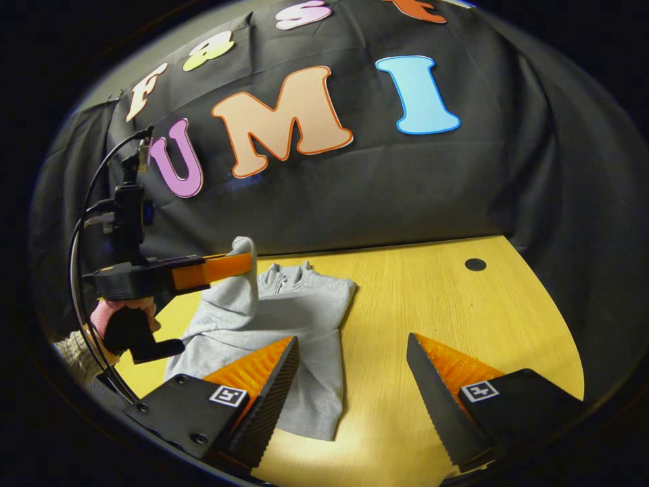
camera to the yellow wooden table at (x=459, y=311) longer than camera to the black cloth wall at (x=391, y=182)? True or false?
False.
Does the point at (x=337, y=327) appear deeper in the image than the point at (x=380, y=125)? True or false?
False.
Is the distance from the camera to the grey sweatshirt at (x=297, y=318) smaller than the distance from the camera to the point at (x=397, y=354)? True or false?
False.
how much further back is the point at (x=222, y=226) compared to the point at (x=395, y=326)
A rough figure will do.
396 mm.
Find the distance between the point at (x=222, y=226) and the point at (x=337, y=327). A rough figure will do.
608 mm.
At what distance from the camera does the point at (x=214, y=155) appear? A rough figure will do.
601 mm.
In this picture, how far from the camera is the point at (x=379, y=208)? A rough figure will do.
596 mm.
Please compute the straight-line distance between the point at (x=395, y=326) and the black cloth wall at (x=391, y=182). A rough figure will do.
416 mm.
